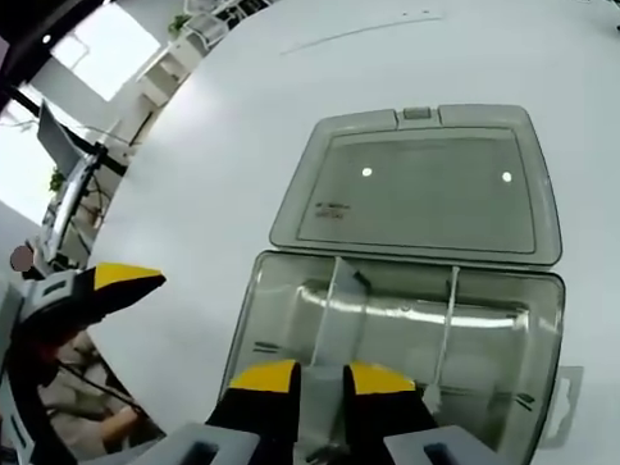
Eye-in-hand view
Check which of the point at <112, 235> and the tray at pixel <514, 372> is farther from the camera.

The point at <112, 235>.

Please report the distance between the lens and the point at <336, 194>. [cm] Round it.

17 cm.

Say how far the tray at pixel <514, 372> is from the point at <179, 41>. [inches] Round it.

161 in.

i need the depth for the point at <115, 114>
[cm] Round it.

342 cm.

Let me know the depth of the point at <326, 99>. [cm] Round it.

27 cm.

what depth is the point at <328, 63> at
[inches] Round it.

12 in.

